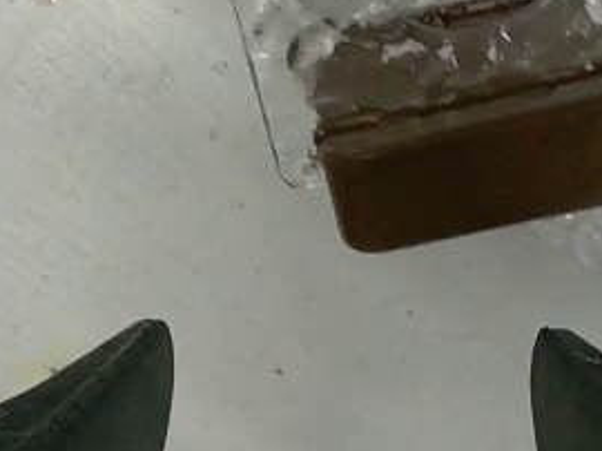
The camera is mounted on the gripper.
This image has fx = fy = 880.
(1) In this picture, how far from the camera is the brown end block @ (516,159)?
Solution: Around 13.2 cm.
(2) is pixel (471,385) behind pixel (143,342) depth-wise
Solution: Yes.
(3) How far away from the viewer does pixel (527,389) sit?
Solution: Around 25.2 cm.
(4) Distance of pixel (85,175) from camera < 30 cm?
Solution: Yes.
(5) is pixel (458,139) further away than 9.3 cm from cam
Solution: Yes.
(6) Need depth of pixel (99,106) from the camera.
Solution: Around 21.9 cm.
(7) Find the depth of pixel (375,427).
Solution: Around 25.9 cm.
(8) how far is the brown end block @ (516,159) from pixel (375,427) in real life
Solution: Around 14.5 cm.
